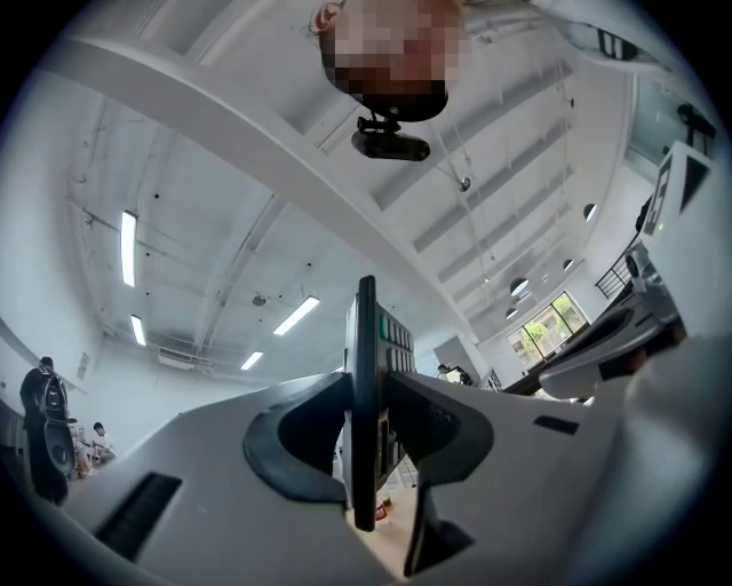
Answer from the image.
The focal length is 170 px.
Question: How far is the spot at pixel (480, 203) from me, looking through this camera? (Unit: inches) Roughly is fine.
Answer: 114

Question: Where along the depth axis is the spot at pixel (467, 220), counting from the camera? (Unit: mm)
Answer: 3356

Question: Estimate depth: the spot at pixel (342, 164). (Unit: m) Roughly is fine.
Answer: 1.98

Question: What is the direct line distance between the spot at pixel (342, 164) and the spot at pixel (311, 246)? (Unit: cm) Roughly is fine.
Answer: 138

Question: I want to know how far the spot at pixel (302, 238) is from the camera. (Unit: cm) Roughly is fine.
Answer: 263

